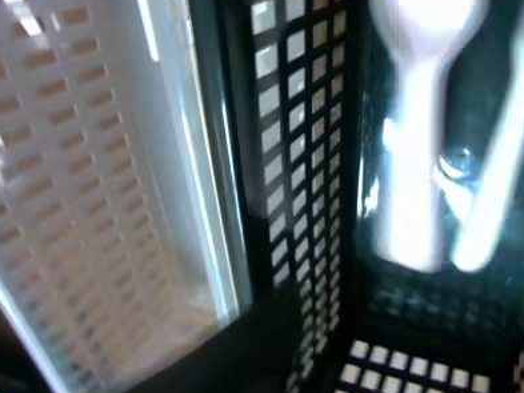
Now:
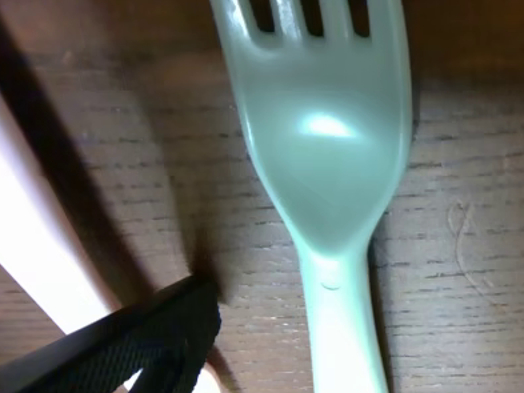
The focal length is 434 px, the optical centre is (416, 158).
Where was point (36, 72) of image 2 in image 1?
out of view
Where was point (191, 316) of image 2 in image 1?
on the gripper
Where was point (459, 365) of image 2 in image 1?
out of view
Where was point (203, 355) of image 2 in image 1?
on the gripper
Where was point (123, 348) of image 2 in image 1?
on the gripper
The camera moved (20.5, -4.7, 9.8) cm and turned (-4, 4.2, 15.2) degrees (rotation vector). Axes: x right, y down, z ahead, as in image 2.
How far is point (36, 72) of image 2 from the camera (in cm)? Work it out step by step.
In image 1: out of view, so can't triangulate
Estimated depth: about 6.6 cm
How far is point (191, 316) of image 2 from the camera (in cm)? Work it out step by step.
In image 1: it moves with the camera, so can't triangulate
Estimated depth: about 8.8 cm
